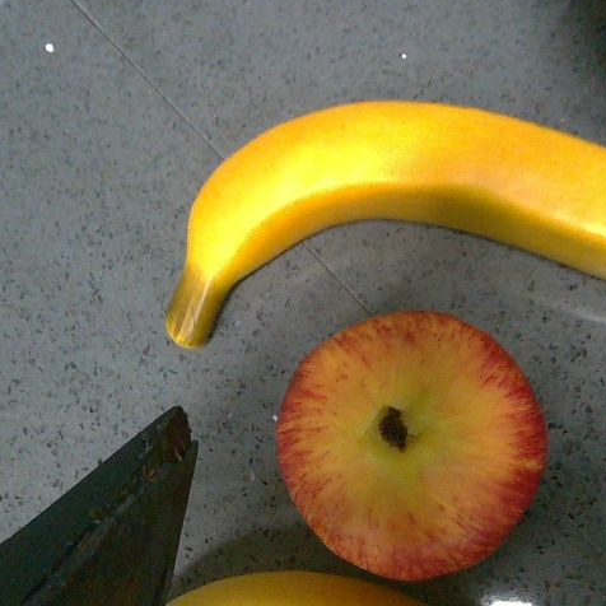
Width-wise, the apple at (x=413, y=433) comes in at 5.9 cm.
